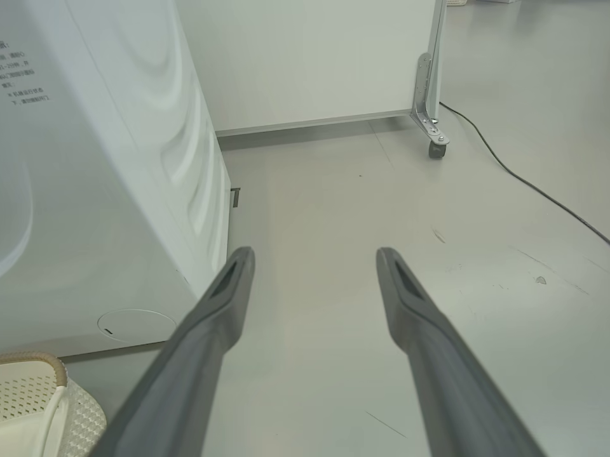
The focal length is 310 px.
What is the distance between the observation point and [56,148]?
266 mm

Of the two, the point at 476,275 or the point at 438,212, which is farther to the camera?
the point at 438,212

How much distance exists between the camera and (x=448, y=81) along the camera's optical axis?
4.266ft

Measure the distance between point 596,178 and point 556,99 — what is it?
0.501 metres

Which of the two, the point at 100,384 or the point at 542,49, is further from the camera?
the point at 542,49

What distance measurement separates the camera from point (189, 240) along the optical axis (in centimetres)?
44.5

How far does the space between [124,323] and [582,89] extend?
5.477 ft

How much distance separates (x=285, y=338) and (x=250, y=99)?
657 mm

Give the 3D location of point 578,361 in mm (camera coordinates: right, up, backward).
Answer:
(440, -213, -473)

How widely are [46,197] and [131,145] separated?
9.5 centimetres

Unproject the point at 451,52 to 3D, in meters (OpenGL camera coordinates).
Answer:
(0.714, 0.866, -1.568)

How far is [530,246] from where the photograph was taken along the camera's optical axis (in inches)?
25.81

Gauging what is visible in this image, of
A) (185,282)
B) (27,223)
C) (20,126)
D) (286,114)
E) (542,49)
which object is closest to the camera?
(20,126)

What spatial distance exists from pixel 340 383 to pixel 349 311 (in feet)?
0.444

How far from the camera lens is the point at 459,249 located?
0.668m

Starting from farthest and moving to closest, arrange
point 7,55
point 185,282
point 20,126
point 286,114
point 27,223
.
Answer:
point 286,114, point 185,282, point 27,223, point 20,126, point 7,55

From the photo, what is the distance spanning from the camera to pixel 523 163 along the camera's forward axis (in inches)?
34.30

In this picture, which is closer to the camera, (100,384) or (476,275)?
(100,384)

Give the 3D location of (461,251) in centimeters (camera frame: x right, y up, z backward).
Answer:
(33.2, -4.7, -66.3)

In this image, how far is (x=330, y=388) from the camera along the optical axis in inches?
18.61

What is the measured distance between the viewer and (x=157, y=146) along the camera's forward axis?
0.395 metres

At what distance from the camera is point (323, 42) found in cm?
81.6
